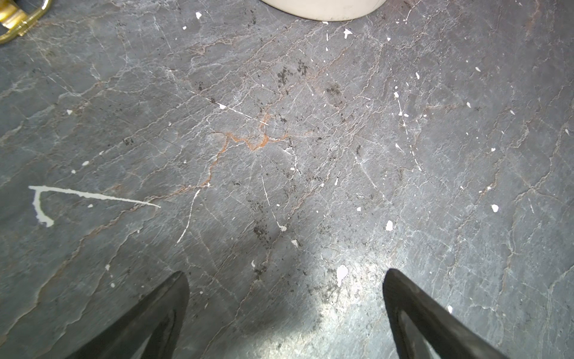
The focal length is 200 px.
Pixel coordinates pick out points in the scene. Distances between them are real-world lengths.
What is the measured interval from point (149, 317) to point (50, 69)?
16.3 centimetres

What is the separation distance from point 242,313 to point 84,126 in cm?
14.8

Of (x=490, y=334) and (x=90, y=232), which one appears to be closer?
(x=90, y=232)

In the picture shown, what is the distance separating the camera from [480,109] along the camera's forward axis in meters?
0.21

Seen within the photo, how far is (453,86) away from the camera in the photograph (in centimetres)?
20.7

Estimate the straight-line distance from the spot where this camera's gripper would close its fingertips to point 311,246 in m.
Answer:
0.05

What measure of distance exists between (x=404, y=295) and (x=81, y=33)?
0.24 metres

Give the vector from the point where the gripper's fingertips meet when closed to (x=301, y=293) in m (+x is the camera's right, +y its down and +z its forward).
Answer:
(0.010, 0.025, 0.038)

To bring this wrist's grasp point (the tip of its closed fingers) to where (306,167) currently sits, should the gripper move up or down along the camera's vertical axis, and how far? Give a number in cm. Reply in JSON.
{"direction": "up", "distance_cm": 5.2}

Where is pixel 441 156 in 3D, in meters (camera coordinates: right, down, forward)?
(0.140, -0.011, 0.182)

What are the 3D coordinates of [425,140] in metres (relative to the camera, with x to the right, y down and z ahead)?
(0.126, -0.025, 0.183)

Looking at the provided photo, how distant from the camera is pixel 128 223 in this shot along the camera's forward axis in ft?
0.40

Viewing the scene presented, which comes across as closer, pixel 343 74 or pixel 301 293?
pixel 301 293

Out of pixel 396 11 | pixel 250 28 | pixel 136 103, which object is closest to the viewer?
pixel 136 103

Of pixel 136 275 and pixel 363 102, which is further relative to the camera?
pixel 363 102

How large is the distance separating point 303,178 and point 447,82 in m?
0.18

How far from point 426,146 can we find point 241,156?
16.3 cm

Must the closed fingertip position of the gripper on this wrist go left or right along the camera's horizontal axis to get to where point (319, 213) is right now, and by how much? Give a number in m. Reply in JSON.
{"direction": "right", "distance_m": 0.024}

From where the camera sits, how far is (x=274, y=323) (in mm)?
125

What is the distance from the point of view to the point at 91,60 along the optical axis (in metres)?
0.14

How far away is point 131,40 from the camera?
0.15 metres

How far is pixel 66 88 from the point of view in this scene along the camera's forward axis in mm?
131

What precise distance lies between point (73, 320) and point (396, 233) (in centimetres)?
20.5

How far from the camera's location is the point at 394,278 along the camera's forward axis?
0.09 m

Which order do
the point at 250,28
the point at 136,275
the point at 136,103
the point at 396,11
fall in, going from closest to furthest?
the point at 136,275
the point at 136,103
the point at 250,28
the point at 396,11

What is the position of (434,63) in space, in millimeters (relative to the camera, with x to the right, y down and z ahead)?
(153, -103, 209)

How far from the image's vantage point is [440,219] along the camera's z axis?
0.17 meters
